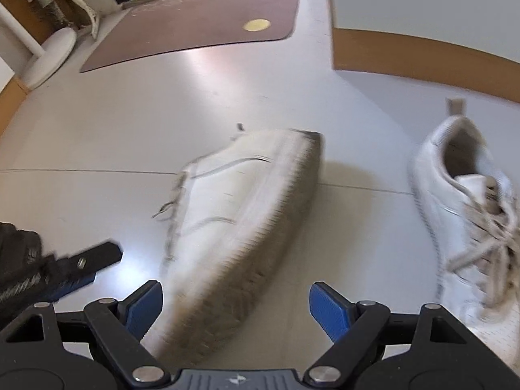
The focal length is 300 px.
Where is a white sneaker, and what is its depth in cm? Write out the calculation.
Pixel: (240, 201)
Edges: (171, 225), (277, 263)
Size in the image = sqrt((277 - 171)^2 + (263 - 225)^2) = 113 px
Real size ≈ 11.3 cm
Distance from the camera = focal length * real size / size in the image = 300 * 11.3 / 113 = 30.0 cm
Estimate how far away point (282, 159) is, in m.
0.290
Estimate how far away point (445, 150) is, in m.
0.256
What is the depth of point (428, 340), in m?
0.063
